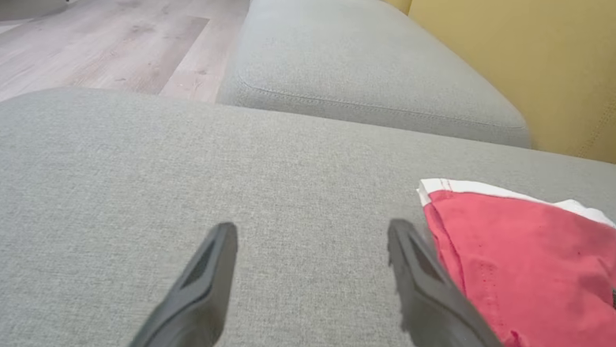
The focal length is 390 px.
z offset point column 394, row 179 from point column 569, row 330 (centimeters): 15.8
point column 182, row 17 observed depth (centimeters): 219.9
point column 182, row 17 to point column 599, row 275 straight line (centimeters): 235.4
point column 327, row 194 depth (centimeters): 30.7
point column 599, row 275 z distance from camera (centimeters): 21.2
farther target (point column 65, row 292, point column 417, row 274): point column 65, row 292
point column 65, row 292 to point column 417, row 274 straight line (centimeters): 19.9
